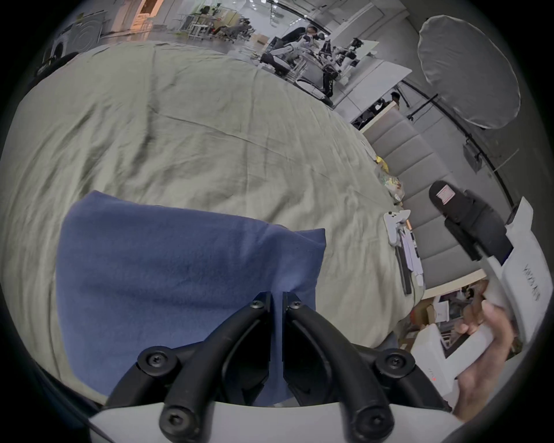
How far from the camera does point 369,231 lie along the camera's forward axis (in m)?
0.368

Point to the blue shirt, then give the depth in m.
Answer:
[179, 269], 0.117 m

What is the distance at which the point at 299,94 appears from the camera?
64.8 cm

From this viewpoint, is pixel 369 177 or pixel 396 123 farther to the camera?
pixel 396 123

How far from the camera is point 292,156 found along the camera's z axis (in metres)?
0.312

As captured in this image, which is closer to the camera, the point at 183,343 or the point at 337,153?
the point at 183,343

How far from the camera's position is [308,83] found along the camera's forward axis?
6.306 feet

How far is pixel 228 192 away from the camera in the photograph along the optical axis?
0.641 feet

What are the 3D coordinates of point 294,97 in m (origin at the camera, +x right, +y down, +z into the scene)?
(0.072, -0.528, 0.562)

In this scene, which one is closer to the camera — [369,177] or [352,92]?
[369,177]

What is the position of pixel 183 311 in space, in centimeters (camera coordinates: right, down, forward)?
(-7.8, 7.4, 10.9)

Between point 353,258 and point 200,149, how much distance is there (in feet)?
1.021

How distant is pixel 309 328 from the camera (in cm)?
6.7

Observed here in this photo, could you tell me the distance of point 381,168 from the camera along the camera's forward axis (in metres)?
0.738

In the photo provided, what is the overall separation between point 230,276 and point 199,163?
5.71 inches

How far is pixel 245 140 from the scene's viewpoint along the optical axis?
256 millimetres

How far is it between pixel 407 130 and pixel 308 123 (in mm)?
770

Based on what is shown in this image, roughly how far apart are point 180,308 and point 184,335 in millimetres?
24
